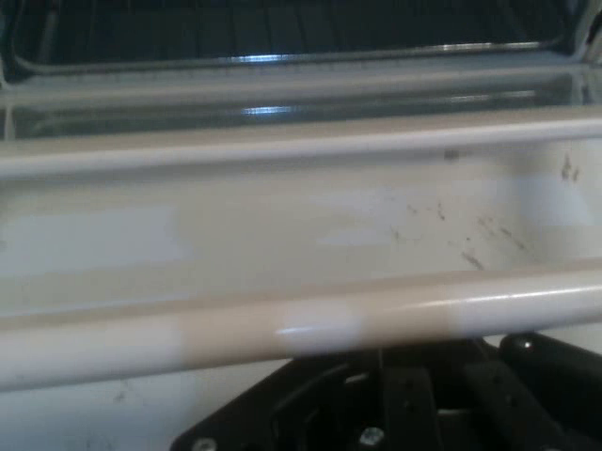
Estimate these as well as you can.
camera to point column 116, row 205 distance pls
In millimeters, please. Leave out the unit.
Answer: 365
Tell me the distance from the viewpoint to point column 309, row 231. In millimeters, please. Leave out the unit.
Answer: 363
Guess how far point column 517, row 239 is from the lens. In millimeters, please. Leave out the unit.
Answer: 369
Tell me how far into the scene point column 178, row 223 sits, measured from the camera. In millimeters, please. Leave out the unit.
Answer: 360
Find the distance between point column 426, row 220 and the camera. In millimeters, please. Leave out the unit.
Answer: 375
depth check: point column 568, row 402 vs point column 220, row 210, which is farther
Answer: point column 220, row 210
